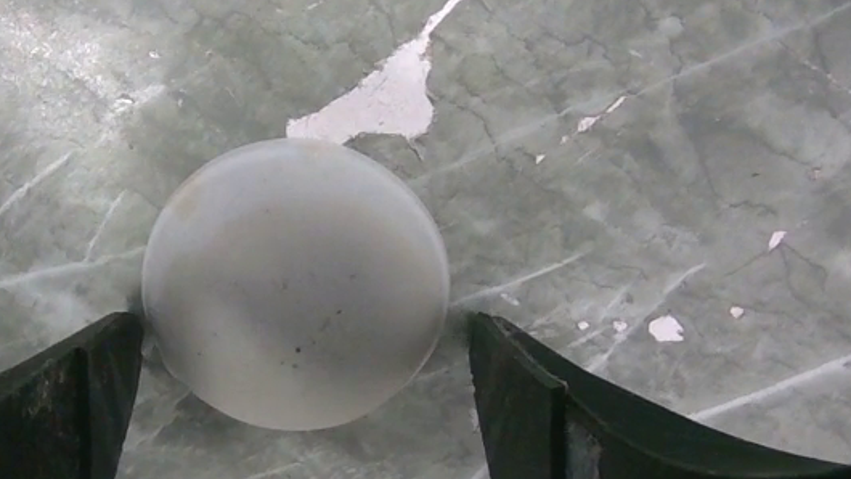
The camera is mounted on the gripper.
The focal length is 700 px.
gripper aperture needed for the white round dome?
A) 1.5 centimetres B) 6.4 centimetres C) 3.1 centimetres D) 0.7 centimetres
B)
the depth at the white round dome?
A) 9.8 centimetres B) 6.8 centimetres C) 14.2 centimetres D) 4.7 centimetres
C)
